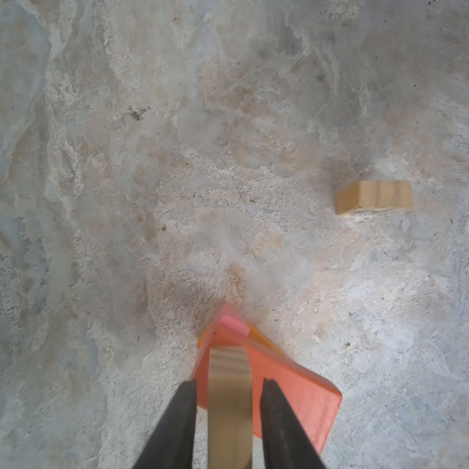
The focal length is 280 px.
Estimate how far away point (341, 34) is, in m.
0.192
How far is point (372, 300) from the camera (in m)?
0.182
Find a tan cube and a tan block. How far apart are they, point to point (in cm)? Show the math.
Tan cube: pixel (374, 198), depth ≈ 15.5 cm
Tan block: pixel (230, 401), depth ≈ 8.7 cm
Offset across the image ≈ 10.3 cm
Depth offset = 15.5 − 8.7 = 6.8 cm
Total distance = √(offset across the image² + depth offset²) = √(10.3² + 6.8²) = 12.3 cm
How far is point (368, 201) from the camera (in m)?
0.155
